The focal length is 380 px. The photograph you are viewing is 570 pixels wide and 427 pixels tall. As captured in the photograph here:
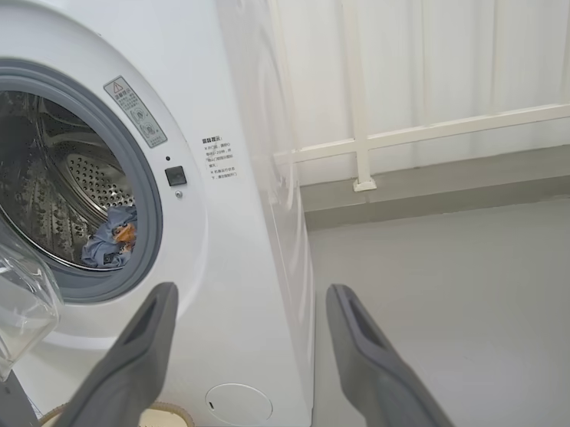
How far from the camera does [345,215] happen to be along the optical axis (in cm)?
114.7

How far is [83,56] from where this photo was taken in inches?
14.18

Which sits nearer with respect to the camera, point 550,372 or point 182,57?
point 182,57

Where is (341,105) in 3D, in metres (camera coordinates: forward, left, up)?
(1.133, -0.158, 0.314)

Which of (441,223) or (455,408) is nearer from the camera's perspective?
(455,408)

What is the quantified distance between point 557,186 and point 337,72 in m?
0.660

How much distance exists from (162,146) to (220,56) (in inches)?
4.53

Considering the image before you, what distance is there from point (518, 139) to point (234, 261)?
42.37 inches

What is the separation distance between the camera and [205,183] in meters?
0.396

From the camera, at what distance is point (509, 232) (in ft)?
3.193

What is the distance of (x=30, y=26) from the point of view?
0.350m

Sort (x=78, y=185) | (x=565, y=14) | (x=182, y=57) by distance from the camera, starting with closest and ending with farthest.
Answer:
(x=182, y=57) < (x=78, y=185) < (x=565, y=14)

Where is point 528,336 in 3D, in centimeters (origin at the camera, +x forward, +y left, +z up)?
(65.7, -40.5, -20.6)

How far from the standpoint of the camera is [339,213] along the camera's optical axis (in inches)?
45.06

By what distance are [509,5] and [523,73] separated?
0.179m

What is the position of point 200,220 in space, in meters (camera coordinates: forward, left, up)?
(0.431, 0.100, -0.008)

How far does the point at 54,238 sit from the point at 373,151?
0.929m

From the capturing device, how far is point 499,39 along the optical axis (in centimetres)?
103.3

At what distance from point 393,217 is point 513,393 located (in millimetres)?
644

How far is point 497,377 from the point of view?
59.3cm

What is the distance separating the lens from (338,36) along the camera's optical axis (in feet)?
3.468

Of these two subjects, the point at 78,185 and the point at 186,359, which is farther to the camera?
the point at 78,185

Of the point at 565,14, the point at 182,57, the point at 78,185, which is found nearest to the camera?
the point at 182,57
